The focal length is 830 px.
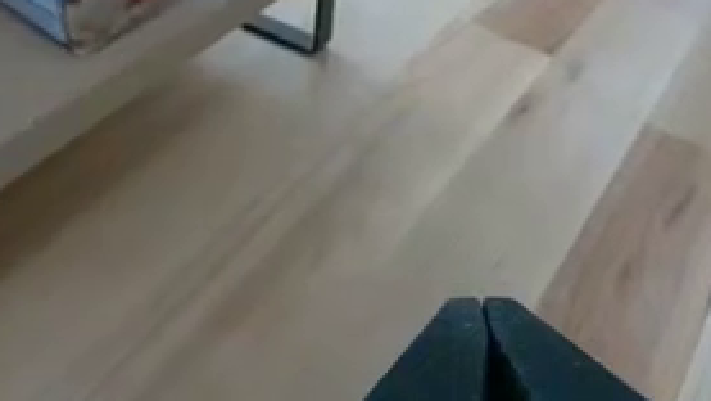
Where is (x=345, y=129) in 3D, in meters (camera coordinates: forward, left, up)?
(0.281, 0.003, 0.024)

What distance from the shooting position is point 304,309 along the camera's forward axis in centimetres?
22.3

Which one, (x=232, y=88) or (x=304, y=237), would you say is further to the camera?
(x=232, y=88)

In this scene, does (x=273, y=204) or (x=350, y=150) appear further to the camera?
(x=350, y=150)

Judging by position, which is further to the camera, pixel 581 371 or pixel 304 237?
pixel 304 237

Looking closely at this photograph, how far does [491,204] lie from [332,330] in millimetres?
72

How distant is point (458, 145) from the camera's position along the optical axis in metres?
0.282

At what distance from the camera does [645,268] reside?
24.6 cm

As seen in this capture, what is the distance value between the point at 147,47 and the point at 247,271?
0.216 feet

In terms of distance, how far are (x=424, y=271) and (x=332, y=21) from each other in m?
0.115

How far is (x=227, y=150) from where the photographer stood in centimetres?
26.7

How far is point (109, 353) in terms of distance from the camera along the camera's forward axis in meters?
0.207

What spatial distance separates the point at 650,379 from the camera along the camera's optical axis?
0.708 feet

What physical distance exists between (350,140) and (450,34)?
0.084m

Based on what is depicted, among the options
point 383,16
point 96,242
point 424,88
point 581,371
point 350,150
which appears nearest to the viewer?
point 581,371

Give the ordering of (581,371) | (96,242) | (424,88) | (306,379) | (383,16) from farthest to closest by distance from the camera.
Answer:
(383,16)
(424,88)
(96,242)
(306,379)
(581,371)

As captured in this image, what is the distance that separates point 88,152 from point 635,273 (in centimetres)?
17.0

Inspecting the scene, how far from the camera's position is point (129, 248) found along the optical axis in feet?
0.764

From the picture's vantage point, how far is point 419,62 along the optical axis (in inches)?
12.42

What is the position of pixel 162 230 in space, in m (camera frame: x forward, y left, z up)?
(0.239, 0.054, -0.008)

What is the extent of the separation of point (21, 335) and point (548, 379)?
164 millimetres

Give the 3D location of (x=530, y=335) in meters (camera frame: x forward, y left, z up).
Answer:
(0.092, -0.020, -0.015)

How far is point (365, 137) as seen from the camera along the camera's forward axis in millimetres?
279
